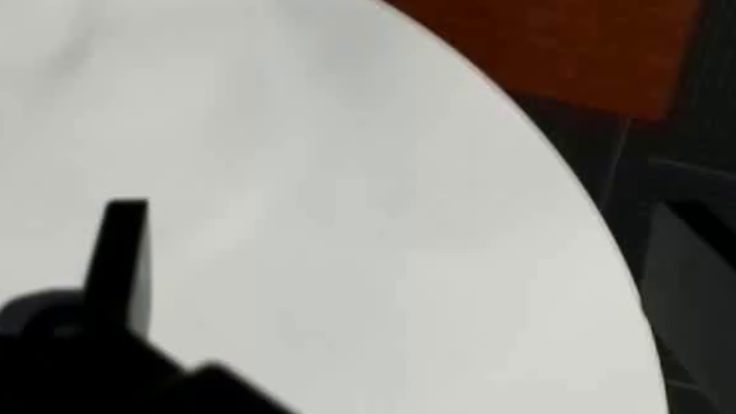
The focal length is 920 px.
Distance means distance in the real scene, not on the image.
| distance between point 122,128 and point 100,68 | 3 cm |
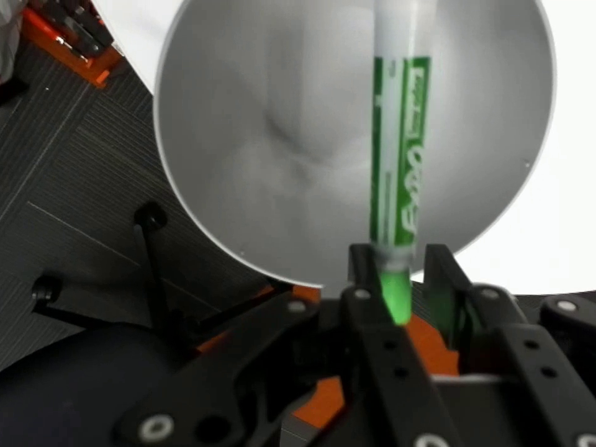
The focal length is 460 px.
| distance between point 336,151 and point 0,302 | 134 cm |
